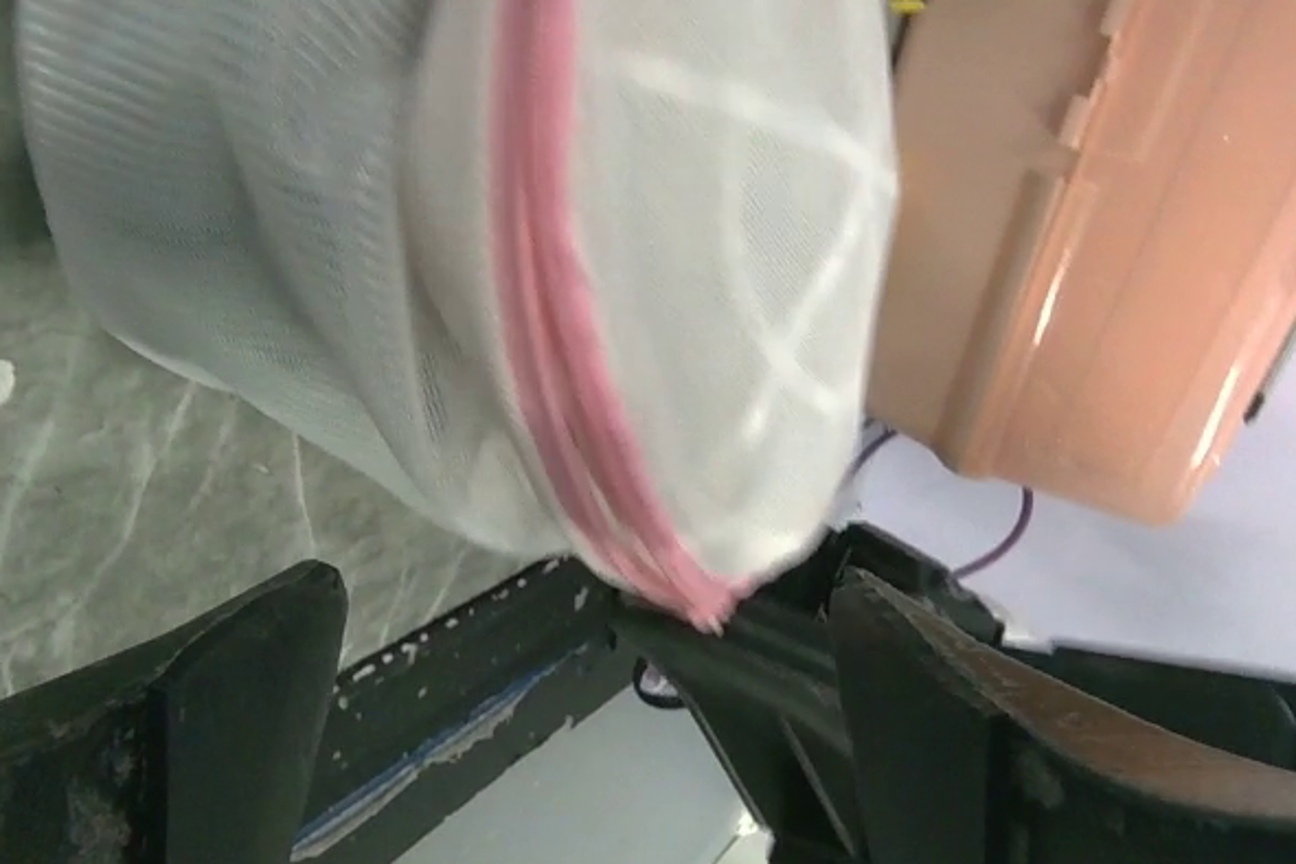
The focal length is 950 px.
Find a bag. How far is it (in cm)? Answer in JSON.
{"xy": [465, 185], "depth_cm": 12.0}
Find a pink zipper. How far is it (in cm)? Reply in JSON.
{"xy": [569, 404], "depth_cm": 13.4}
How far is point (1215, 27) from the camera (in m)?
0.39
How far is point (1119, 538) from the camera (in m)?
0.69
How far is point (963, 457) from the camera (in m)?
0.50
